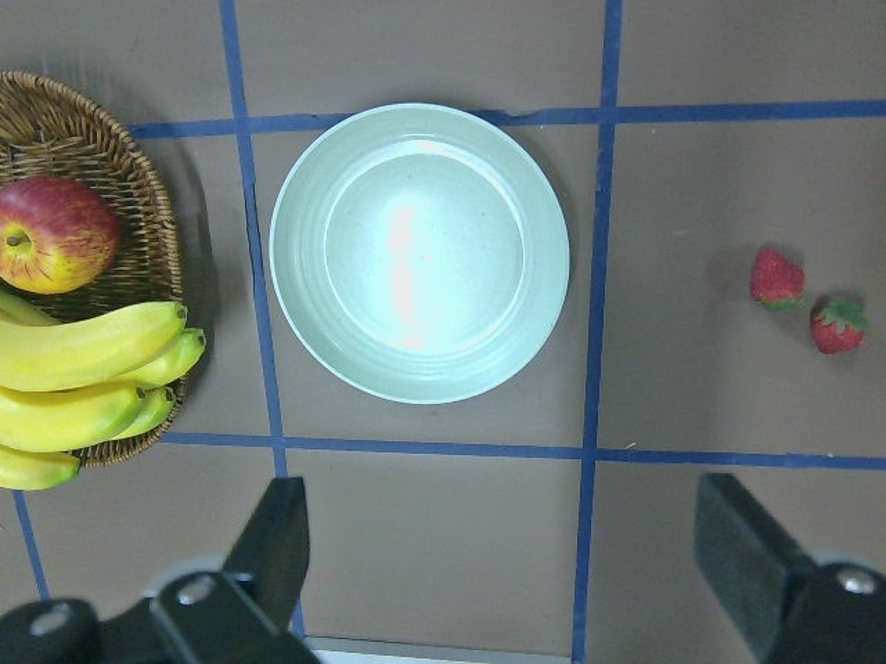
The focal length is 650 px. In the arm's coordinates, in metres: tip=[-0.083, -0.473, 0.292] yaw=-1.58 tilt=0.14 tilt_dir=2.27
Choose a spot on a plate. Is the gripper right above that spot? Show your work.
Plate: pixel (420, 242)
Spot straight below the gripper: (525, 263)
Error right in the image ≈ -0.071 m
Error up in the image ≈ 0.013 m
Image right, in the arm's axes = (cos(yaw), sin(yaw)) = (cos(-1.58), sin(-1.58)) = (-0.009, -1.000)
Image up, in the arm's axes = (-sin(yaw), cos(yaw)) = (1.000, -0.009)
Move = error right · image right + error up · image up = -0.071 · (-0.009, -1.000) + 0.013 · (1.000, -0.009) = (0.014, 0.071) m
New position = tip + move = (-0.083, -0.473) + (0.014, 0.071) = (-0.069, -0.402) m
Distance to move = √(0.014² + 0.071²) = 0.072 m
Lined up (within 0.02 m)? 0.072 ≥ 0.02, so no
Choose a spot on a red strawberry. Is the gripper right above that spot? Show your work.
Red strawberry: pixel (777, 280)
Spot straight below the gripper: (525, 263)
Error right in the image ≈ 0.153 m
Error up in the image ≈ -0.008 m
Image right, in the arm's axes = (cos(yaw), sin(yaw)) = (cos(-1.58), sin(-1.58)) = (-0.009, -1.000)
Image up, in the arm's axes = (-sin(yaw), cos(yaw)) = (1.000, -0.009)
Move = error right · image right + error up · image up = 0.153 · (-0.009, -1.000) + (-0.008) · (1.000, -0.009) = (-0.009, -0.153) m
New position = tip + move = (-0.083, -0.473) + (-0.009, -0.153) = (-0.092, -0.626) m
Distance to move = √((-0.009)² + (-0.153)²) = 0.153 m
Lined up (within 0.02 m)? 0.153 ≥ 0.02, so no
